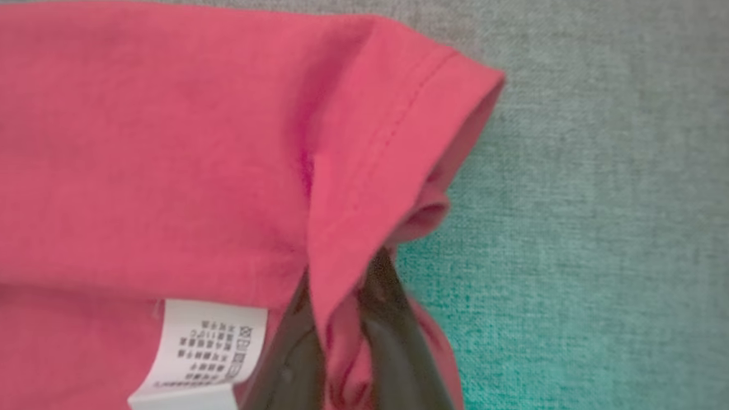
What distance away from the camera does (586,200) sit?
0.336 ft

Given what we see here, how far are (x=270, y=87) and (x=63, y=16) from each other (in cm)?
6.0

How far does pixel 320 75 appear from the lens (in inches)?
3.95

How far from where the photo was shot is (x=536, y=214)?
0.335ft

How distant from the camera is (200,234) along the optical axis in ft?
0.32

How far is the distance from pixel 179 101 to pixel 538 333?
106 mm

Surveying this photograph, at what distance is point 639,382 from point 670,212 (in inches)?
1.66

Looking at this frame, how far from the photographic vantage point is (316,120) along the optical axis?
0.10 meters

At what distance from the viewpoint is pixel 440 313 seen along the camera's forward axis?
0.10 meters

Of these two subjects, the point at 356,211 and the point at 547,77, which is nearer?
the point at 356,211

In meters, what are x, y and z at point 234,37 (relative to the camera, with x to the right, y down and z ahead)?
(-0.033, -0.042, 0.101)

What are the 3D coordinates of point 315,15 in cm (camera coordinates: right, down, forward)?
(-1.2, -4.8, 10.3)

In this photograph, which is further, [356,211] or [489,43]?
[489,43]

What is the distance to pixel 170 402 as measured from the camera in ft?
0.28

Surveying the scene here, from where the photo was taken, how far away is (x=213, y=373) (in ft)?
0.30

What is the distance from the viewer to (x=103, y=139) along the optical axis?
0.10m

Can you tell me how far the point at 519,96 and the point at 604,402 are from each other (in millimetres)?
78

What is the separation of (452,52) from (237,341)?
0.275ft

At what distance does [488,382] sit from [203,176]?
0.09 meters

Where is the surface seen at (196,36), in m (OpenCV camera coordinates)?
(-0.043, -0.043, 0.102)
